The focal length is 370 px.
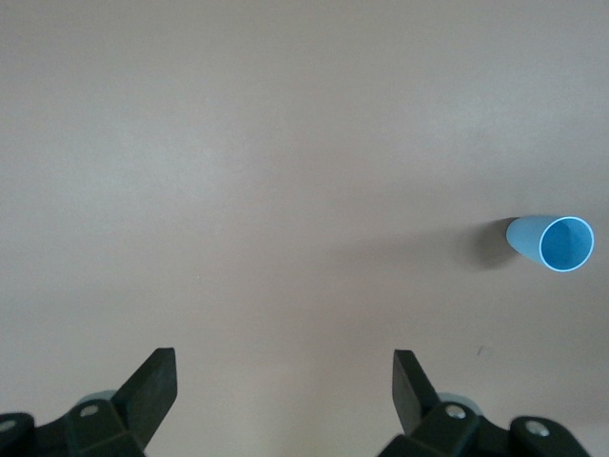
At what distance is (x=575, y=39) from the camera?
1.846ft

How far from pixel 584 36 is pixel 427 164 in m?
0.304

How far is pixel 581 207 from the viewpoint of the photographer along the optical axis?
60.3 cm

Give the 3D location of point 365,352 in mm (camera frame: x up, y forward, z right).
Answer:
(-205, 628, 100)

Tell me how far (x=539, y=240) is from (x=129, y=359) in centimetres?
66.2

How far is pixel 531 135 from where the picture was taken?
58.3 centimetres

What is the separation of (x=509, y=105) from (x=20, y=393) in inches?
36.62

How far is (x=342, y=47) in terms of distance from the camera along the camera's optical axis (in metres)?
0.553

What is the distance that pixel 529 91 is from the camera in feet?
1.877

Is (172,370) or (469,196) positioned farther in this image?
(469,196)

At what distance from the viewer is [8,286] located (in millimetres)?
589

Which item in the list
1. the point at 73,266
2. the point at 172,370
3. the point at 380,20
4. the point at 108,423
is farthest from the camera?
the point at 73,266

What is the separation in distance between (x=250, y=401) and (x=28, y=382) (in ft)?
1.227

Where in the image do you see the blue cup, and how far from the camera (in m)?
(557, 243), 0.569 m

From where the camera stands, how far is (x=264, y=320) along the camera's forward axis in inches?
24.13

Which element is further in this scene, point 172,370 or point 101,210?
point 101,210

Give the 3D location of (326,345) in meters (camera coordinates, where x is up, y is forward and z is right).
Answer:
(-0.190, 0.623, 0.033)

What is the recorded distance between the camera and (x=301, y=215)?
589 millimetres
